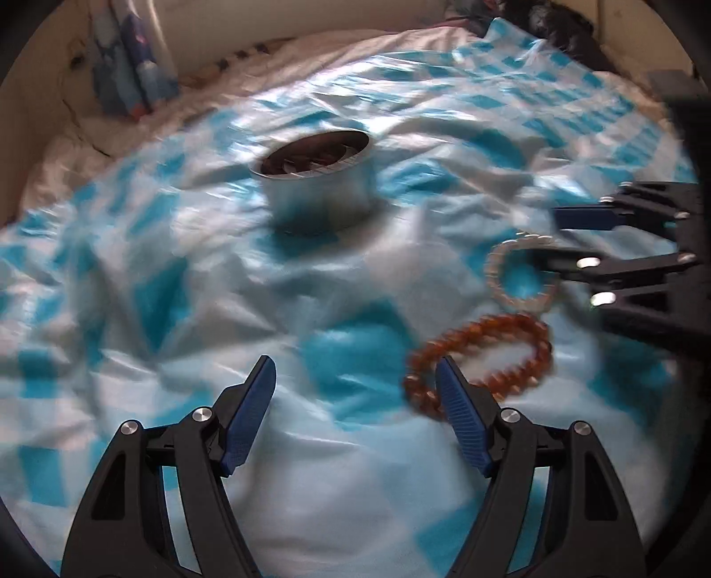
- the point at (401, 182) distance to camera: 212 millimetres.
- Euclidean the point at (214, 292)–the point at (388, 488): 148 millimetres.
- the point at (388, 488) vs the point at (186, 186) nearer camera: The point at (388, 488).
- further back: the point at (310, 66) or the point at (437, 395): The point at (310, 66).
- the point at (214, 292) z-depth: 160 millimetres.
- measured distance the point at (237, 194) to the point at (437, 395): 242 millimetres.
